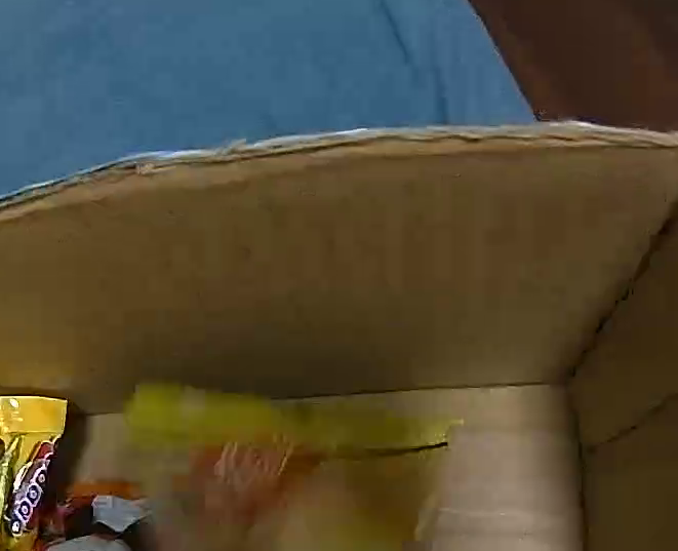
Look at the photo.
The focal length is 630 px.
real distance the spot at (x=629, y=32) to the spot at (x=483, y=395) (cm) ... 151.9
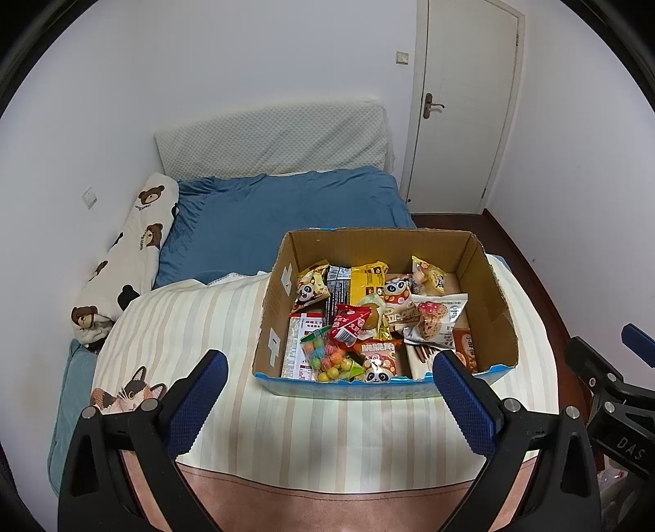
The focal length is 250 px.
real distance the spot at (x=302, y=182) to the spot at (x=342, y=66) (cm) ... 80.6
